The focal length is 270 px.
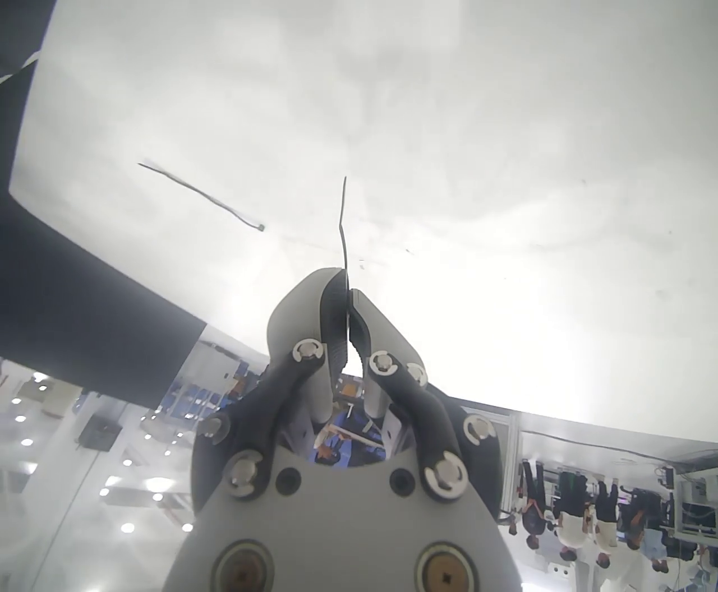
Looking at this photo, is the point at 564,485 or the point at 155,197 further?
the point at 564,485

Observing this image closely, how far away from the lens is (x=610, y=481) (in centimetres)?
379.5

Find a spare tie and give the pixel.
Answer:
(209, 198)

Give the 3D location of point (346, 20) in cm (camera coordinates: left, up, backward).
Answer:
(0.1, 9.4, -8.6)

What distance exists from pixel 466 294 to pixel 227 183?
0.188 meters

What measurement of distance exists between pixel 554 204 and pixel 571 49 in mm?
63

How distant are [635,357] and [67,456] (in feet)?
22.834

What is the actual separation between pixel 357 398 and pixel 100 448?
5.105 m

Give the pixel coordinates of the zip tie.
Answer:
(341, 225)

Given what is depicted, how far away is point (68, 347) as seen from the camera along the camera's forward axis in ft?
1.953

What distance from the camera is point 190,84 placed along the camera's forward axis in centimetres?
12.3

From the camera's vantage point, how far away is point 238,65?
0.109 metres

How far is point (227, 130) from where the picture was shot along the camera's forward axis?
0.463 ft

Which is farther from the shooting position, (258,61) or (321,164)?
(321,164)

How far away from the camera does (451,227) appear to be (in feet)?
0.498

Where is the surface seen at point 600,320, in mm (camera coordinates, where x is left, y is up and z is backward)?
(-174, -17, -177)

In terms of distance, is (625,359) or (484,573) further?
(625,359)

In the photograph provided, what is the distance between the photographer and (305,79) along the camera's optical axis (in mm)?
107

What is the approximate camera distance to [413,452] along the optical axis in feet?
0.213
